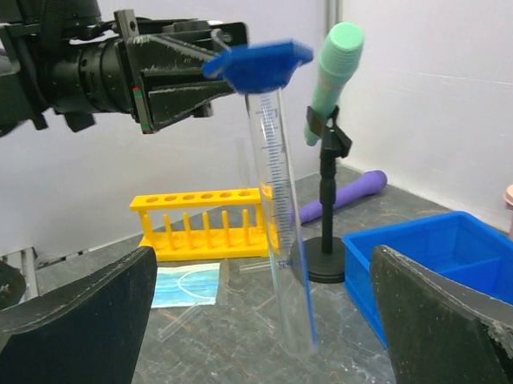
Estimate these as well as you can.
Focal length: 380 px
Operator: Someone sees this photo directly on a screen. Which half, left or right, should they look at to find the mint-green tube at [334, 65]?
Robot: right
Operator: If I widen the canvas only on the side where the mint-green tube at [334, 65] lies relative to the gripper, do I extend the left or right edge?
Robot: right
